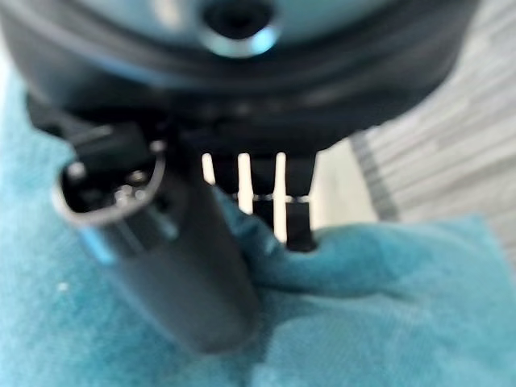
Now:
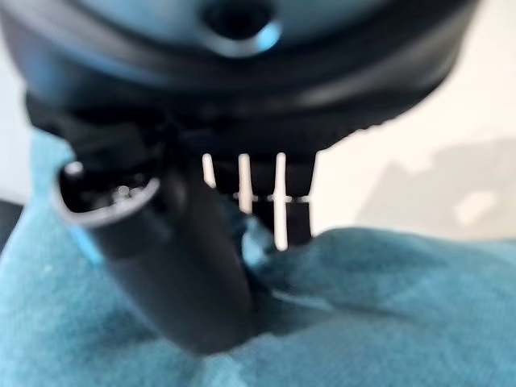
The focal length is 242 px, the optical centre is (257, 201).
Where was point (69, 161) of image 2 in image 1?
on the gripper
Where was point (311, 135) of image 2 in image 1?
on the gripper
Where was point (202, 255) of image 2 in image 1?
on the gripper
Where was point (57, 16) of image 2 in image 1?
on the gripper
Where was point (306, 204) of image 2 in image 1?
on the gripper
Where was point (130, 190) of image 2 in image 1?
moved
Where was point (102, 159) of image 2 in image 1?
on the gripper
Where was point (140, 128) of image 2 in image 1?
on the gripper
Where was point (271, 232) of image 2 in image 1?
moved
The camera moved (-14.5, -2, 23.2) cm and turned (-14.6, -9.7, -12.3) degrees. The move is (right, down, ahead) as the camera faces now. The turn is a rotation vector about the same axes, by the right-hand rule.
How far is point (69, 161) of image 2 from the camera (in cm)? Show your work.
Match in image 1: it moves with the camera, so can't triangulate
Depth by eye ≈ 6.4 cm
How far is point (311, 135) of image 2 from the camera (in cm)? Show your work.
Match in image 1: it moves with the camera, so can't triangulate
Depth by eye ≈ 6.8 cm
